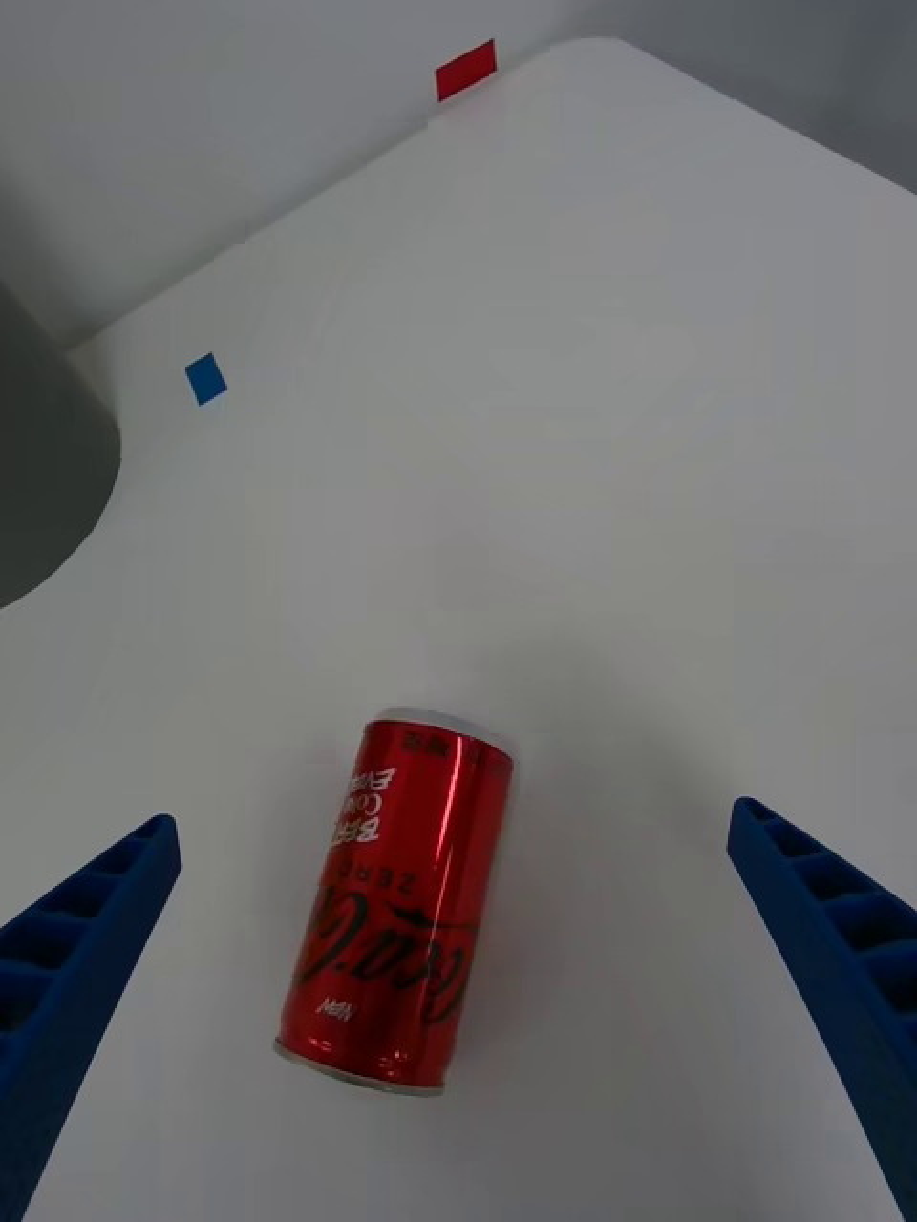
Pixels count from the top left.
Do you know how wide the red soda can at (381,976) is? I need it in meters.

It's about 0.049 m across.

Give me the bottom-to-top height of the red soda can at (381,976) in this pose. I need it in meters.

I'd say 0.051 m.

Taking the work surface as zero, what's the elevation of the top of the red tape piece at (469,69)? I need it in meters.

Its top is 0.020 m up.

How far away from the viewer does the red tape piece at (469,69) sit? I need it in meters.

It's about 0.478 m away.

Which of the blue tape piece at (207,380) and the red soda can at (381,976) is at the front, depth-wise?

The red soda can, by the look of it.

